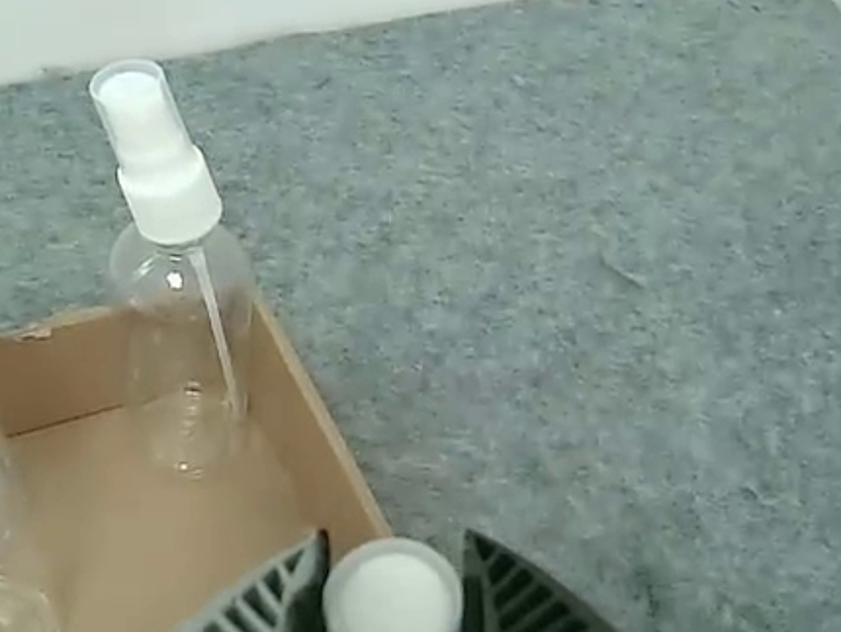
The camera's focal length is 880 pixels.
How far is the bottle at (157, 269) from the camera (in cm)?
32.8
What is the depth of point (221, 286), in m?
0.34
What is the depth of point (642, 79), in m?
0.58
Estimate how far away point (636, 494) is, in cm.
43.2
